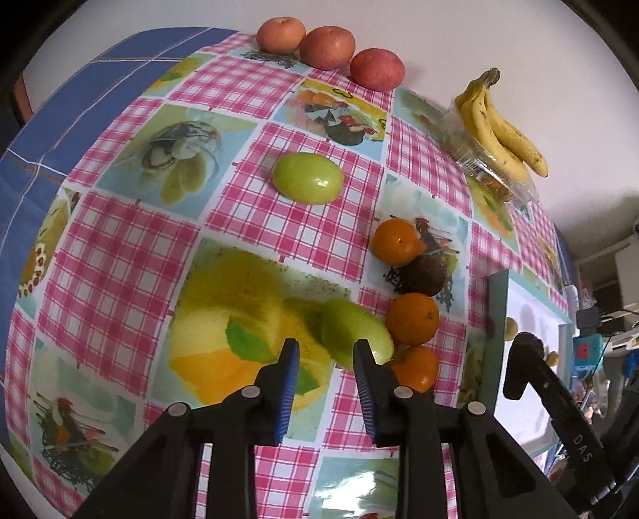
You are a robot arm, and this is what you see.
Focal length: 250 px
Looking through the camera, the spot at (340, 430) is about 0.148 metres away.
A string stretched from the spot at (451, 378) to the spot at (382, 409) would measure 0.160 metres.
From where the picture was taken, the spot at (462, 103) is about 0.224 metres away.
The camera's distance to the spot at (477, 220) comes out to 0.247 metres.
